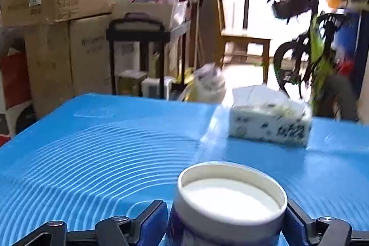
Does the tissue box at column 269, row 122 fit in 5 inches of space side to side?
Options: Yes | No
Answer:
Yes
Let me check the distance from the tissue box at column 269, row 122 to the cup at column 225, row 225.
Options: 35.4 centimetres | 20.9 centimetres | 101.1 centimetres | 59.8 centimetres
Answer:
35.4 centimetres
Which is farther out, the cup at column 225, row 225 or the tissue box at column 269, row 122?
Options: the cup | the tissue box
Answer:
the tissue box
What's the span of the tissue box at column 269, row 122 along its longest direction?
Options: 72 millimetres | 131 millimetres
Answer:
131 millimetres
